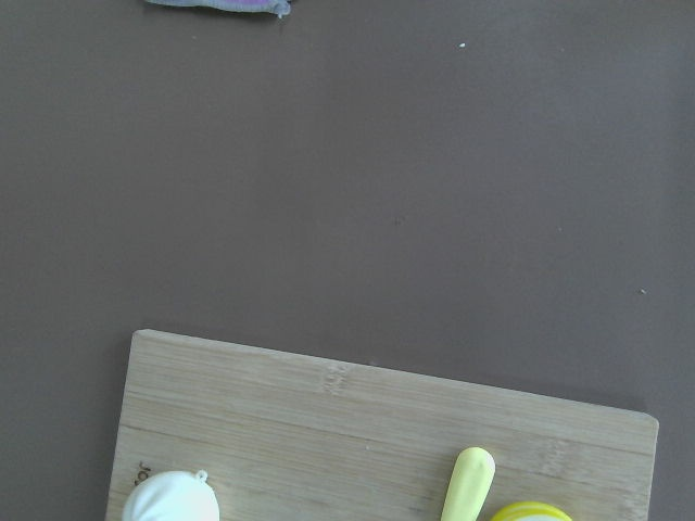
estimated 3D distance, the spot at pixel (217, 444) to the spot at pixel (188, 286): 4.3 inches
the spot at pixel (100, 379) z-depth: 14.3 inches
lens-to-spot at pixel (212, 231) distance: 13.9 inches
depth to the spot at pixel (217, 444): 12.9 inches
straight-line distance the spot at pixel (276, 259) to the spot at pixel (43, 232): 7.3 inches
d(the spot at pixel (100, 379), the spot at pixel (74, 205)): 5.1 inches
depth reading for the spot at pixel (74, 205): 14.8 inches
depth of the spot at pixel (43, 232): 14.9 inches
